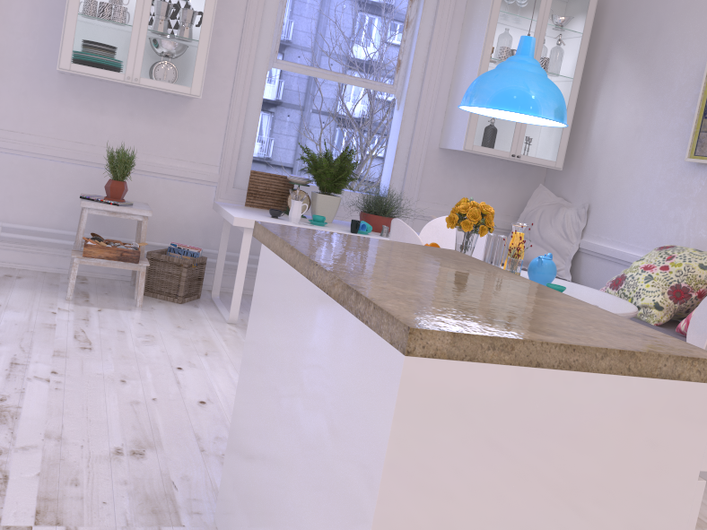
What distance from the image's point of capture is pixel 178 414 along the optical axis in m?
3.03

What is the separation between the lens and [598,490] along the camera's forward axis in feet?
4.57

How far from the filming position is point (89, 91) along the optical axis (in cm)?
497

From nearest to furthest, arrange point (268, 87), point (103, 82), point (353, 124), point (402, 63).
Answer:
point (103, 82) → point (402, 63) → point (353, 124) → point (268, 87)

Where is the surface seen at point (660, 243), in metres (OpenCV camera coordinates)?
(1.89, -0.13, 4.85)

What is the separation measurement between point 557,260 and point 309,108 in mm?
4119

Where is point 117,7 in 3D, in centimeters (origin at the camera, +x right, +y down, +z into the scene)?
(-136, -148, 456)

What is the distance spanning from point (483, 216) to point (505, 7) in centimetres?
215

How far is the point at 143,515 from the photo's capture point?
2240mm

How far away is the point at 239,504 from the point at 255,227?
752mm

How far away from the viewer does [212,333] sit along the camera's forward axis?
430 cm

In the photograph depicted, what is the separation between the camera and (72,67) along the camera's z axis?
14.9ft

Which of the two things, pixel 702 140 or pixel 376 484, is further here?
pixel 702 140

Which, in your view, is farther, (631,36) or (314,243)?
(631,36)

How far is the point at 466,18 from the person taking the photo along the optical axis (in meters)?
5.62

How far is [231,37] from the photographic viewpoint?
204 inches

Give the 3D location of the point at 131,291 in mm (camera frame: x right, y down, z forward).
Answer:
(-1365, 158, 4942)

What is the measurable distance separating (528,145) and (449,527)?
181 inches

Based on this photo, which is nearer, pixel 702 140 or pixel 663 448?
pixel 663 448

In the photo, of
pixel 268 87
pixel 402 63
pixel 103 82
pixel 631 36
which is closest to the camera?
pixel 103 82

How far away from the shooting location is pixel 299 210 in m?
4.64

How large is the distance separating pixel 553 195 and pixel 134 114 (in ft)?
9.95

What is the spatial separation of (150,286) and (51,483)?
8.63 feet
